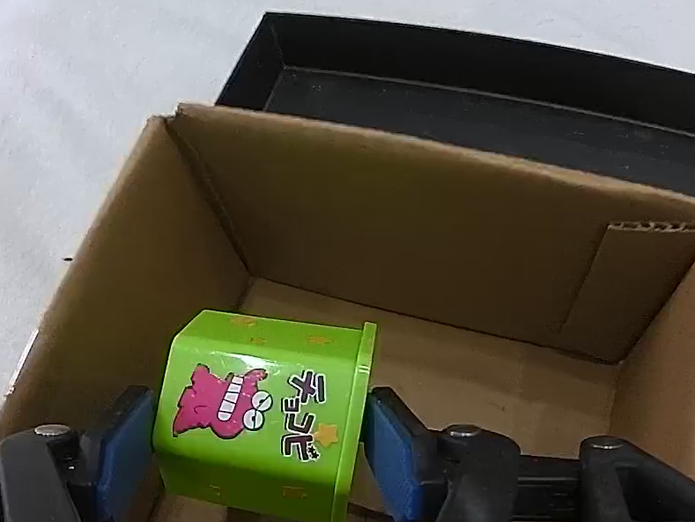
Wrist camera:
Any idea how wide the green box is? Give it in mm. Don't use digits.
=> forty-one millimetres
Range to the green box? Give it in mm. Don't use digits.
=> one hundred twenty-seven millimetres
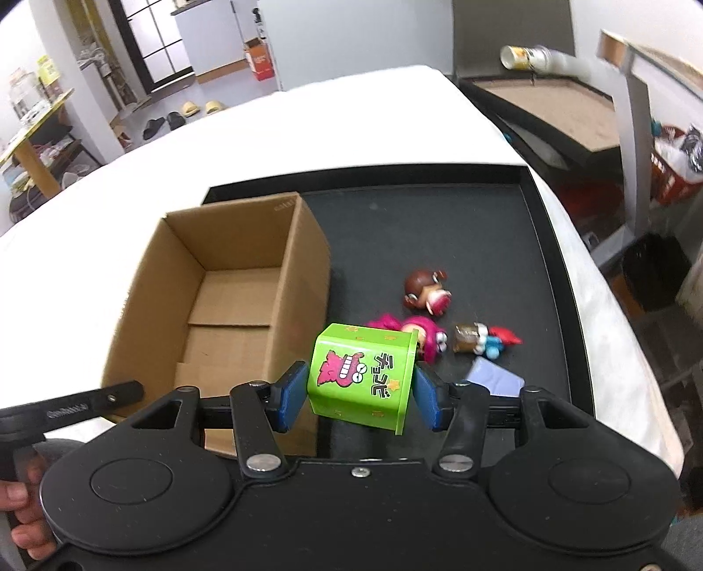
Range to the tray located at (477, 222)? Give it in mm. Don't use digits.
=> three hundred thirty-nine millimetres
